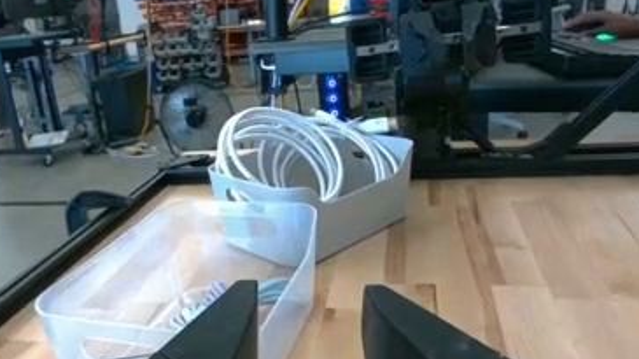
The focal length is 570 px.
Of the point at (139,125) and the point at (454,267), the one with the larger depth is the point at (139,125).
Along the camera's viewing axis, the point at (410,205) is 514 mm out.
Of the point at (578,232) and the point at (442,165), nearest the camera position is the point at (578,232).
The camera is separated from the point at (387,275) by 414 mm.
The Euclidean distance from the point at (454,267) to the point at (387,275) measures 47 mm.
The distance between the lens and the point at (277,268) is 436 mm.
A string stretched from the point at (410,205) to the point at (277,268) would measure 144 mm.
